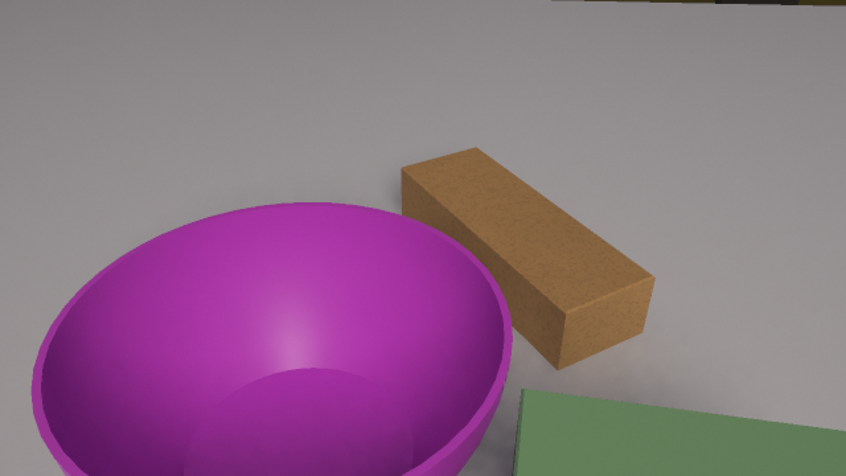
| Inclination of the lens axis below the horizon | 34 deg |
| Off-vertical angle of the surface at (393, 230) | 6 deg |
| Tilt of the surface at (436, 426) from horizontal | 54 deg |
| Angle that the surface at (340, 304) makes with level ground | 59 deg |
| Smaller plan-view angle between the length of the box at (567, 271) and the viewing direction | 30 deg |
